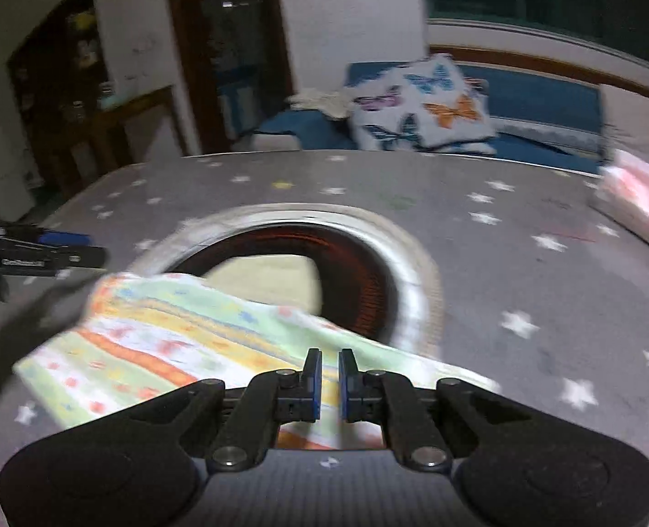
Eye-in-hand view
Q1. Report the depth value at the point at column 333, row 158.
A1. I'd estimate 49.4 centimetres.

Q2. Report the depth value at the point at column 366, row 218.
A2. I'd estimate 34.2 centimetres.

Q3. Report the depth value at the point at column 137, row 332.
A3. I'd estimate 22.2 centimetres.

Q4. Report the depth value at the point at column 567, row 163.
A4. I'd estimate 123.3 centimetres.

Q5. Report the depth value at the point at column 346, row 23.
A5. I'd estimate 156.3 centimetres.

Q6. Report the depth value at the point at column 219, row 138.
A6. I'd estimate 249.8 centimetres.

